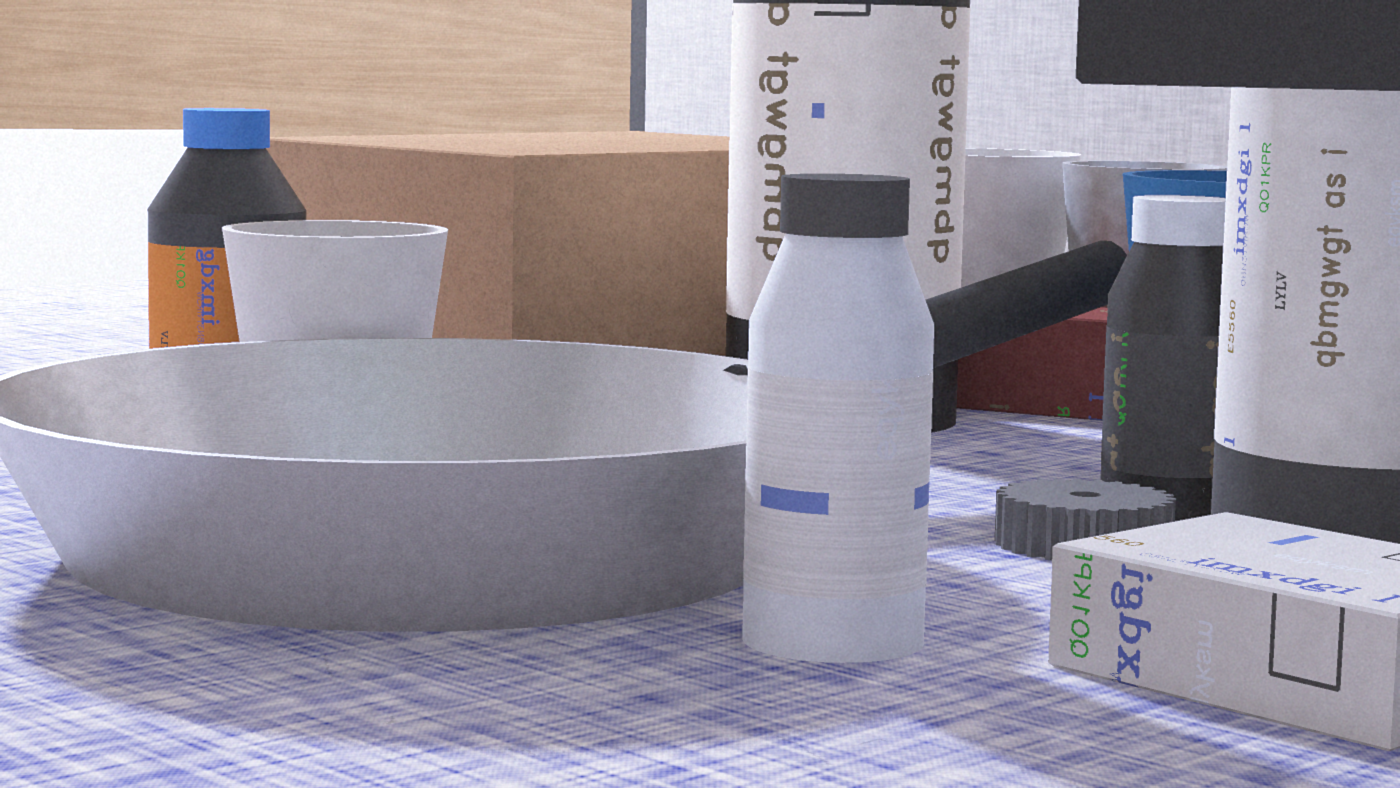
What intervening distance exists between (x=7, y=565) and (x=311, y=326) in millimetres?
166

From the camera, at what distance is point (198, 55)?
413.0cm

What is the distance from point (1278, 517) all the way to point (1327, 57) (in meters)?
0.24

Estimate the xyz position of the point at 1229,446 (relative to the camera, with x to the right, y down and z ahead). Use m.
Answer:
(0.136, 0.014, 0.646)

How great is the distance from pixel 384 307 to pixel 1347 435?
0.33 m

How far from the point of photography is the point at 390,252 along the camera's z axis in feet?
2.64

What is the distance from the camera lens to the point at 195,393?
765 mm

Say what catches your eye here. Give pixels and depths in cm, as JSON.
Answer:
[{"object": "gear", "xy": [1073, 512], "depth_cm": 69.3}, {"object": "box", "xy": [1239, 620], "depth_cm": 53.7}]

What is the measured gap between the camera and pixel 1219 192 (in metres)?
0.78

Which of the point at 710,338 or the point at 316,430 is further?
the point at 710,338

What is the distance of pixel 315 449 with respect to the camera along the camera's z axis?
77.9 cm

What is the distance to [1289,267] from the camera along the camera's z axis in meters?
0.62

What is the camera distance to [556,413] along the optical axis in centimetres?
78.9

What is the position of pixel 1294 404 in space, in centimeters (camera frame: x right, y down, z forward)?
(14.8, 0.3, 62.5)

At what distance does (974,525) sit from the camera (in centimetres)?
74.6

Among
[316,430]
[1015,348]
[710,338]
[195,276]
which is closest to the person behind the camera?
[316,430]

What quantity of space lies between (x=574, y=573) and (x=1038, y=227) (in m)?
0.50

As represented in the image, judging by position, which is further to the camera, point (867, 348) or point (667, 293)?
point (667, 293)
